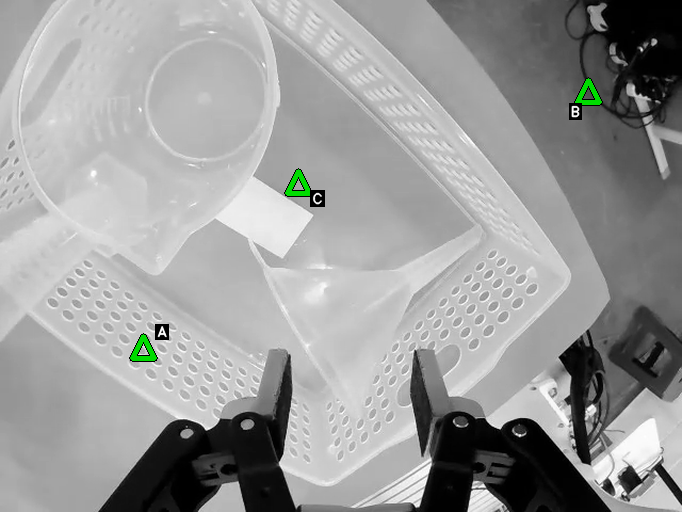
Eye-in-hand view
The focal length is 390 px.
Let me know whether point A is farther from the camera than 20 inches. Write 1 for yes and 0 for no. 0
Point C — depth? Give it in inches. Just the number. 9.0
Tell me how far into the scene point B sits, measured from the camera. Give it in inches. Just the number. 36.4
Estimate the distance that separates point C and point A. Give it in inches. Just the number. 5.4
